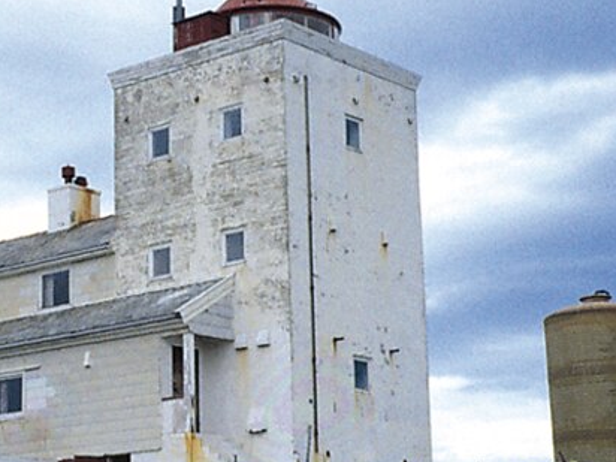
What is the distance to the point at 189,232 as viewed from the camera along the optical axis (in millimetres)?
35235

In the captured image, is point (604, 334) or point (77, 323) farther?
point (77, 323)

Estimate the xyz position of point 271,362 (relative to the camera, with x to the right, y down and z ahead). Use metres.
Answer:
(-0.85, 3.03, 32.86)

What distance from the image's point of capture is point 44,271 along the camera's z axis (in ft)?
126

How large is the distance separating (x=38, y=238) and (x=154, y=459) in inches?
424

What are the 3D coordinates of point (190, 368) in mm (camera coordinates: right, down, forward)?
(-2641, 3099, 31964)

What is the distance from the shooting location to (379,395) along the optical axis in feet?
115

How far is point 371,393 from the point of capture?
114 ft

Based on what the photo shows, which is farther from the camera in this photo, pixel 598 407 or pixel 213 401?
pixel 213 401

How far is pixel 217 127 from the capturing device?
1379 inches

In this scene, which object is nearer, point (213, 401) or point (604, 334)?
point (604, 334)

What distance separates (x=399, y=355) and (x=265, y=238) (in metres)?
4.99

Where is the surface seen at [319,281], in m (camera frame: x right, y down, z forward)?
(0.25, 1.20, 33.71)

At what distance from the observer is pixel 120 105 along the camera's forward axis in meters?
37.4

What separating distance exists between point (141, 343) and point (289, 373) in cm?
359

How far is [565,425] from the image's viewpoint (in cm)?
2840

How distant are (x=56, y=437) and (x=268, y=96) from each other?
9785 mm

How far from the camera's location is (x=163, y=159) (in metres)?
36.2

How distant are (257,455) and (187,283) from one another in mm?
4820

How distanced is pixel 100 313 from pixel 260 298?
14.5ft

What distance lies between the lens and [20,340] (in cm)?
3550
